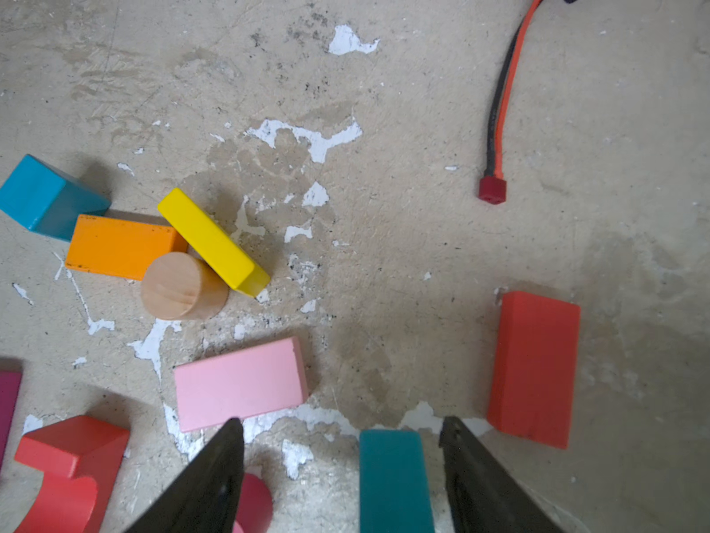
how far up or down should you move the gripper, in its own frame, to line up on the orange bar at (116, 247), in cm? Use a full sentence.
The TCP, moving up or down in the tool frame to center on the orange bar at (116, 247), needs to go 2.3 cm up.
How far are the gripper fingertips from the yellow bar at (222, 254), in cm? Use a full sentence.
The distance from the fingertips to the yellow bar at (222, 254) is 9.2 cm.
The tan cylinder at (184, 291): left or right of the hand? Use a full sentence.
To grasp the tan cylinder at (184, 291), the jaws have to slide left.
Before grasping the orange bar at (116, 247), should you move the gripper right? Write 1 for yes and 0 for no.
0
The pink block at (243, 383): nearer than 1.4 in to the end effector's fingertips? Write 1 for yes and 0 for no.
0
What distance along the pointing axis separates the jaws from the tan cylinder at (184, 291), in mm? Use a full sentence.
To be level with the tan cylinder at (184, 291), the gripper must still advance 59 mm.
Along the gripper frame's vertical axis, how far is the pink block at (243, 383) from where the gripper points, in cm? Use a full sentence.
The up/down offset of the pink block at (243, 383) from the tool axis, in the gripper frame, is 2.5 cm down.
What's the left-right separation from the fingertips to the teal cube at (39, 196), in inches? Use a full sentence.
With respect to the gripper tips, the lateral displacement of the teal cube at (39, 196) is 6.0 in to the left.
